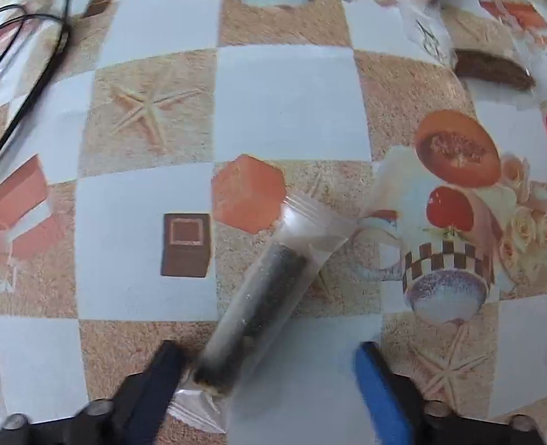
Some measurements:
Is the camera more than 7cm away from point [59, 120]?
yes
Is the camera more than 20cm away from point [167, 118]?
no
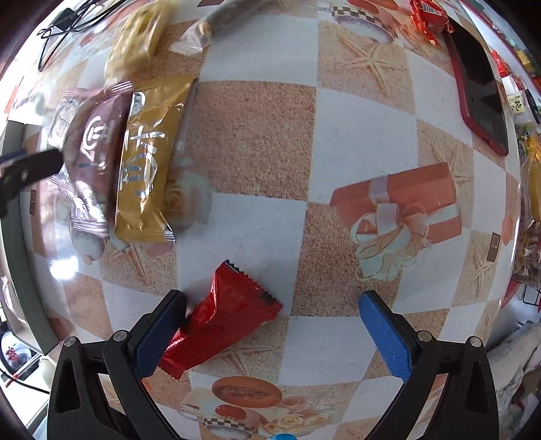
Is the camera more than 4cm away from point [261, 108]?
yes
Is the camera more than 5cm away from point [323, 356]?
yes
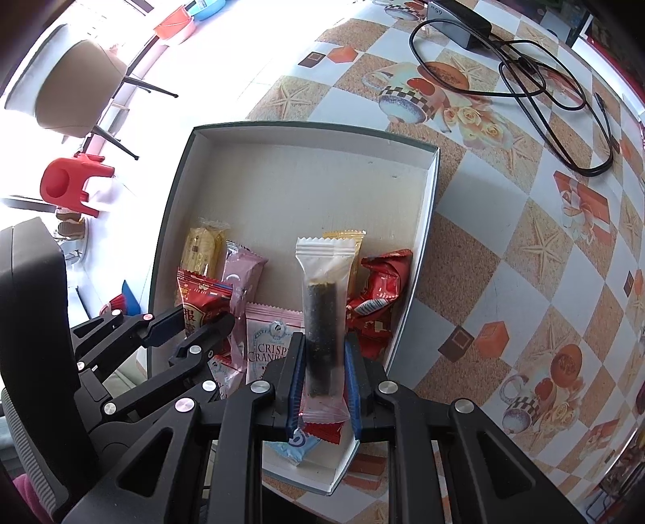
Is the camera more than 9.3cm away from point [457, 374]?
yes
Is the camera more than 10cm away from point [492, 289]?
yes
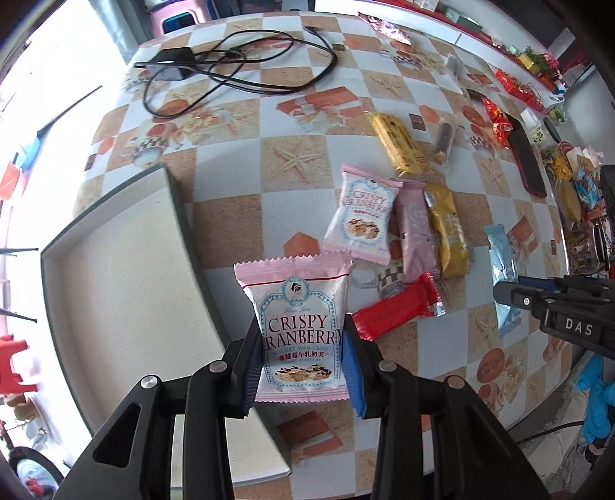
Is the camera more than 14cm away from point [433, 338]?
yes
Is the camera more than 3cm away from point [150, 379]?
yes
